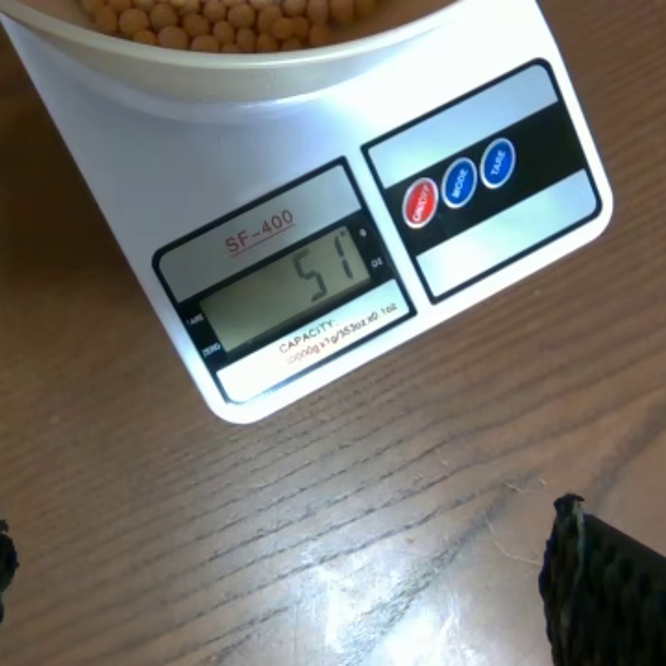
point-to-point distance the scale @ (324,215)–the display @ (320,271) = 1.7 centimetres
width of the display in scene = 1.9 centimetres
true length of the display = 5.1 centimetres
